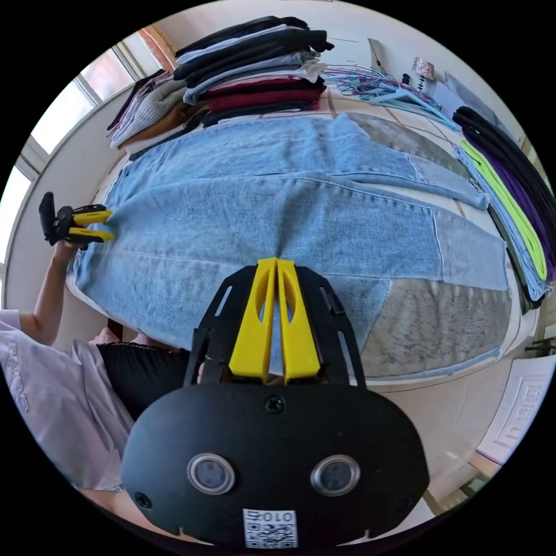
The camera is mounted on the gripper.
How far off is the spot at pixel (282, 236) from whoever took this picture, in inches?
The camera is 6.6in from the spot at pixel (282, 236).
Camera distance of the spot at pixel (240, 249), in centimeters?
About 17.5cm from the camera.
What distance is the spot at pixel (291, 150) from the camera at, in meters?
About 0.213m.
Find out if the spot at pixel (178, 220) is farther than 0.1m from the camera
yes
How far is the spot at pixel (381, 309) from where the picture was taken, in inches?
Roughly 5.6in.
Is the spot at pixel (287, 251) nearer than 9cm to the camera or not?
no
